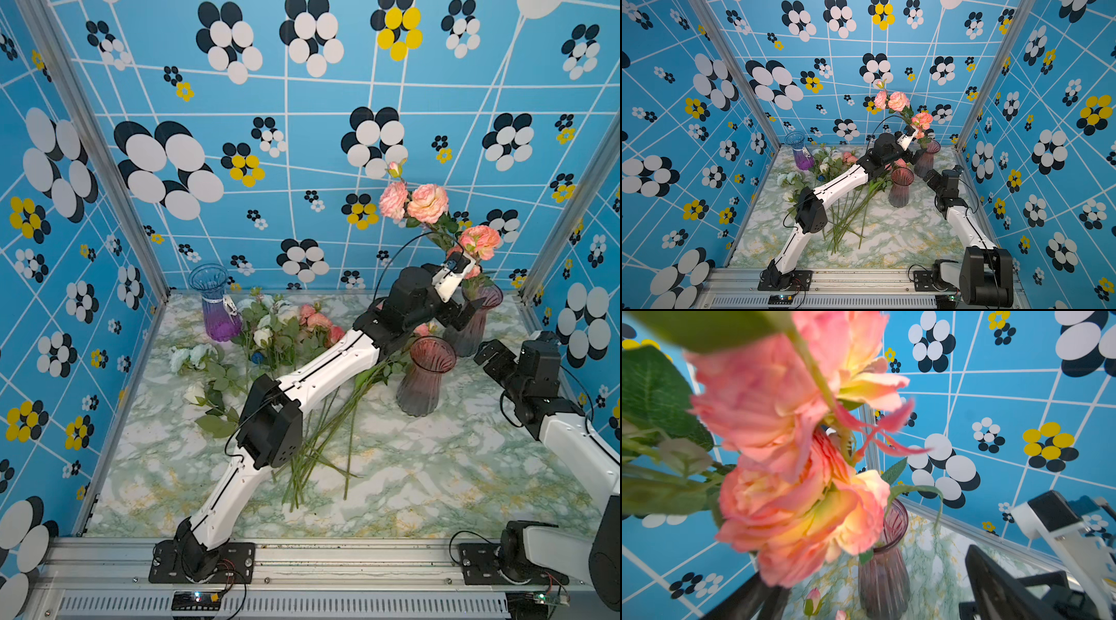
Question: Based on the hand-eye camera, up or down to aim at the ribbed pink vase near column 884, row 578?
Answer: down

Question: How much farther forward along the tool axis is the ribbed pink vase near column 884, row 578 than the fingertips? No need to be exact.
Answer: 0.11 metres

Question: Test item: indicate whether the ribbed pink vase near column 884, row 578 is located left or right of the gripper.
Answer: right

